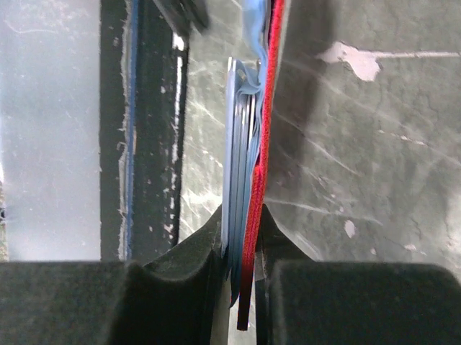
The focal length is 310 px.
- sideways offset the red cover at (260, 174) vs gripper
- Right 7mm.
